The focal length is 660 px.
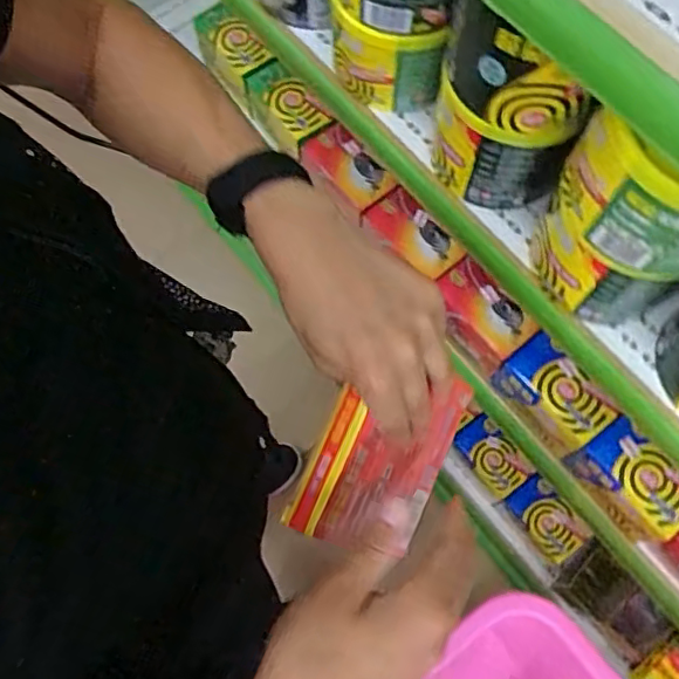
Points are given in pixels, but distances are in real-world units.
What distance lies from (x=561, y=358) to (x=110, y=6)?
61.5cm

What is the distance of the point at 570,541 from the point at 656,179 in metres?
0.863

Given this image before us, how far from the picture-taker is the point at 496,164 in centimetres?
57.9

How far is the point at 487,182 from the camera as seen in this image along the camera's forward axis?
60.3 cm

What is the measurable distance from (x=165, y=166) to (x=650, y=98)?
29.5cm

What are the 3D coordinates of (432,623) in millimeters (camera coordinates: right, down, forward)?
(44, 134, 312)

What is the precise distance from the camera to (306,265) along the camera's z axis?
368 millimetres

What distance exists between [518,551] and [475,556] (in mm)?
79

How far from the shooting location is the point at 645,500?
760mm

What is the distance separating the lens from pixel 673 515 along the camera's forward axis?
0.754 meters

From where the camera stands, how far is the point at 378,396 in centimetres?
35.6

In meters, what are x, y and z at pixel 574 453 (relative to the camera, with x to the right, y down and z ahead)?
(0.289, 0.141, 0.816)

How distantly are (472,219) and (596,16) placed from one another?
0.915 feet

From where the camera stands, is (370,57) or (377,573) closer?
(377,573)

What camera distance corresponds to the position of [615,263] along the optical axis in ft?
1.653

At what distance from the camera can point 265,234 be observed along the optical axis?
0.377m

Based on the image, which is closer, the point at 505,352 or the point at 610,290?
the point at 610,290

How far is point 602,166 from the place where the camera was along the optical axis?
44.9cm

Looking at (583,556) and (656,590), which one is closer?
(656,590)

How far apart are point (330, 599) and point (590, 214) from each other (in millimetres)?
331

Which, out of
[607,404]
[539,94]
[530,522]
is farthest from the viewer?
[530,522]

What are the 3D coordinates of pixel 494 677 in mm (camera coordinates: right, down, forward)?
(200, 435, 854)

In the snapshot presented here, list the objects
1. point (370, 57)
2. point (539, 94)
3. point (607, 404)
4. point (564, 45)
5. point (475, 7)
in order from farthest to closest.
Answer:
point (607, 404) → point (370, 57) → point (475, 7) → point (539, 94) → point (564, 45)
